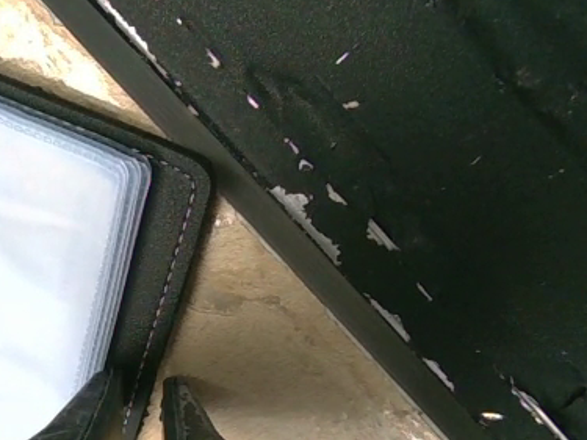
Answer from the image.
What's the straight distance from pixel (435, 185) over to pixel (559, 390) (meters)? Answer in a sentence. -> The estimated distance from pixel (559, 390) to pixel (435, 185) is 0.042 meters.
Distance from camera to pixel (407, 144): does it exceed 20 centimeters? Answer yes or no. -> no
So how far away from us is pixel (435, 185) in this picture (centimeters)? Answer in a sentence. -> In camera coordinates, pixel (435, 185) has a depth of 11.5 centimeters.
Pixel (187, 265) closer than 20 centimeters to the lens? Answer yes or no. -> yes
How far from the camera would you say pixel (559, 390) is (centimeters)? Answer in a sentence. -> Pixel (559, 390) appears at a camera distance of 12.3 centimeters.
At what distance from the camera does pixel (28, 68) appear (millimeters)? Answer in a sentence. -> Seen from the camera, pixel (28, 68) lies at a depth of 127 millimeters.
